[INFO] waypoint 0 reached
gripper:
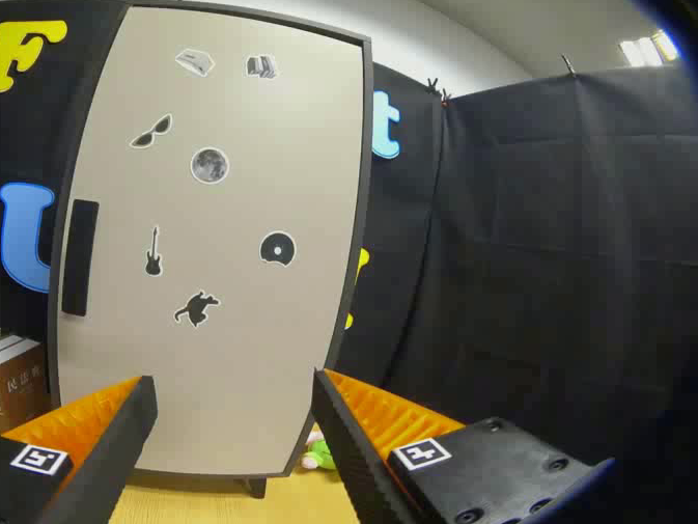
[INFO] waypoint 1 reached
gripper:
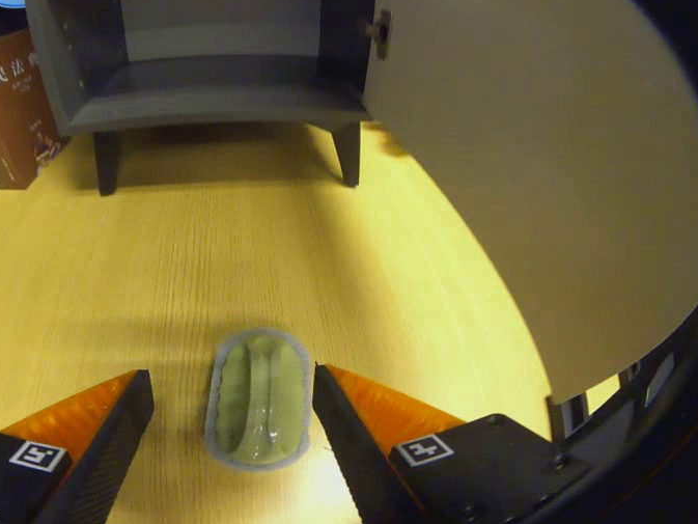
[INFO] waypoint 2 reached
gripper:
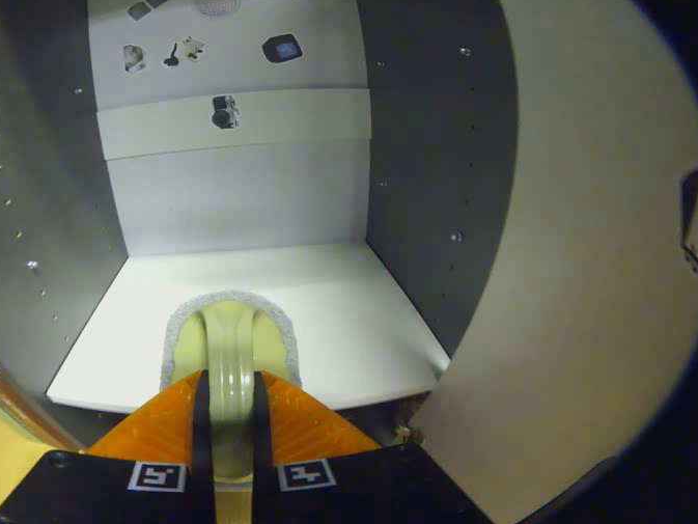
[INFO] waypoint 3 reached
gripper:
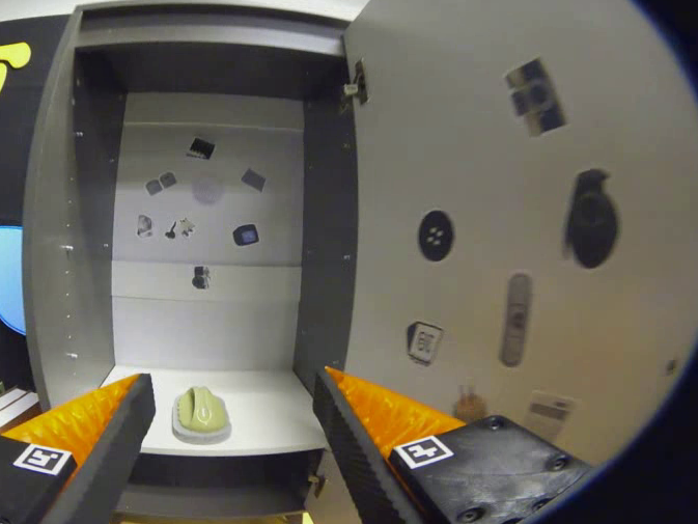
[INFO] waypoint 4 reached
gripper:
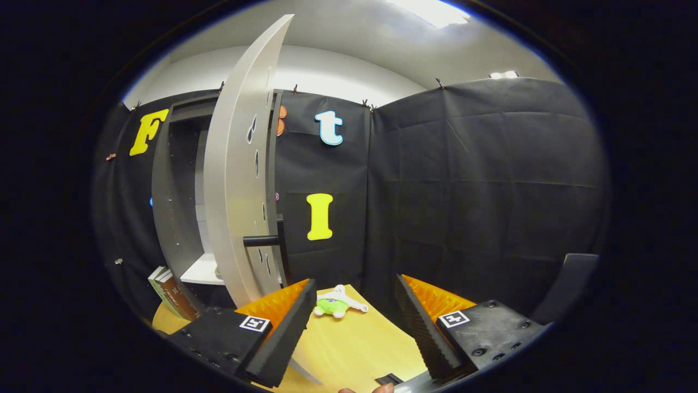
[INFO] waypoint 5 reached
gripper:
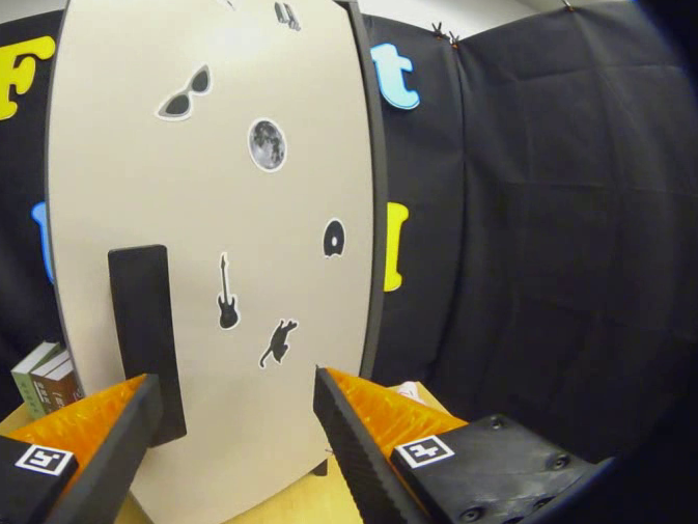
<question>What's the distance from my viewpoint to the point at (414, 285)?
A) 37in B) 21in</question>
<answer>A) 37in</answer>
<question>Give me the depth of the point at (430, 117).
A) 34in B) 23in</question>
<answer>A) 34in</answer>
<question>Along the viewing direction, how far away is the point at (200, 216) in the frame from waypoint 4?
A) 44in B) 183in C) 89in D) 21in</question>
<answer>D) 21in</answer>
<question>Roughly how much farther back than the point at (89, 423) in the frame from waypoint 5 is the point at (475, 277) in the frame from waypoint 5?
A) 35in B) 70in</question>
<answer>A) 35in</answer>
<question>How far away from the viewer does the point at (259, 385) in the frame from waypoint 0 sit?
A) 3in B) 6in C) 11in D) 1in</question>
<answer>C) 11in</answer>
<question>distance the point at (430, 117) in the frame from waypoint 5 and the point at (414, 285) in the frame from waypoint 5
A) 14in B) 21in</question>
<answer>B) 21in</answer>
